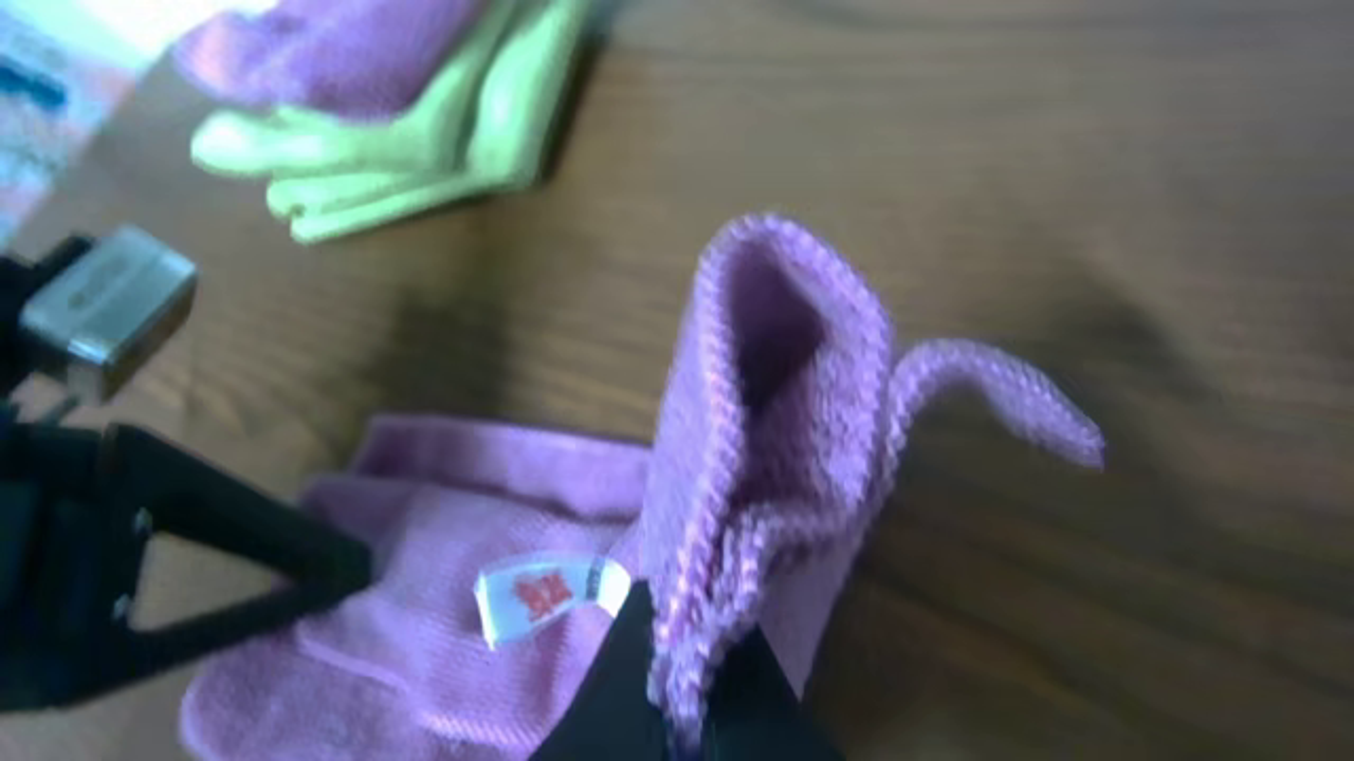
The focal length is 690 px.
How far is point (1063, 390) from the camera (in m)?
0.17
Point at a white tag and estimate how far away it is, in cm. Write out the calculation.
Position in the image: (534, 588)
Edge pixels: (479, 609), (624, 570)
Size in the image = √((624 − 479)² + (609 − 570)²) = 150 px
True size ≈ 4.4 cm
Distance from the camera = focal length × true size / size in the image = 690 × 4.4 / 150 = 20.2 cm
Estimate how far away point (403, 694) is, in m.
0.20
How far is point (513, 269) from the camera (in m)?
0.29
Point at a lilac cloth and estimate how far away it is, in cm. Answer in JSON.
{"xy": [335, 56], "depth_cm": 27.5}
